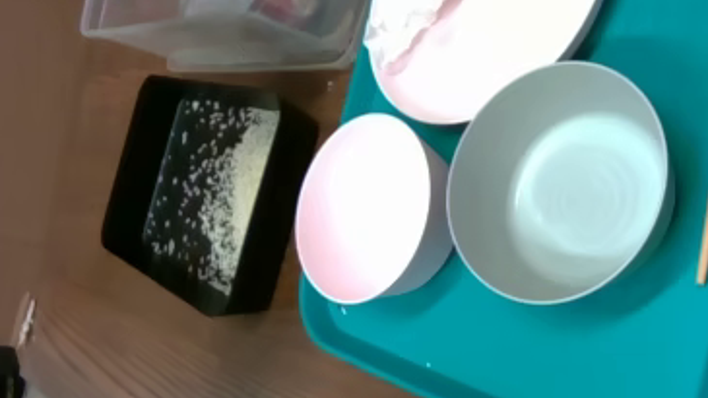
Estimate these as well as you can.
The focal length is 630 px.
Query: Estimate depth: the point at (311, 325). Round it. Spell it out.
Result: Forty-five centimetres
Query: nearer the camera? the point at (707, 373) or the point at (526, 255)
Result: The point at (707, 373)
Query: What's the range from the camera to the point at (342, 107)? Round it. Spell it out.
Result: Fifty-one centimetres
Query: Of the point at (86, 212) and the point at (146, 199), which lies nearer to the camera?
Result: The point at (146, 199)
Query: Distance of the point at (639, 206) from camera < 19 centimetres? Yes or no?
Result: No
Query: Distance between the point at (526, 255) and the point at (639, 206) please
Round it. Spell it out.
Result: Seven centimetres
